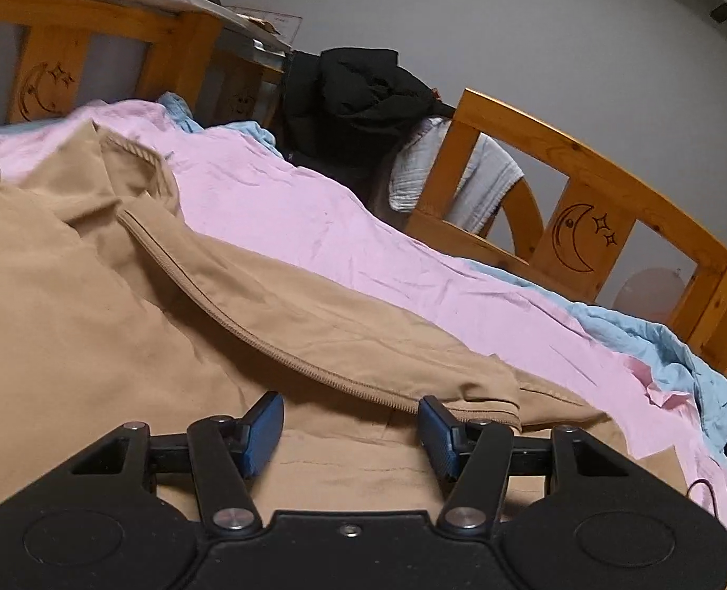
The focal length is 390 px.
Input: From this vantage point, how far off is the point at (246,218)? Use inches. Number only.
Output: 14.6
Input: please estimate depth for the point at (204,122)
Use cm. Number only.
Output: 76.0
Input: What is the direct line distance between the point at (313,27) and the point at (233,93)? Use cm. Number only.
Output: 152.0
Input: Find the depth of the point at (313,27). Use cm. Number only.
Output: 187.4
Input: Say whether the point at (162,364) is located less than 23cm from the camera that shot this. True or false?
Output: True
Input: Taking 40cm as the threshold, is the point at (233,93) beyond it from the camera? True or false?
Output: True
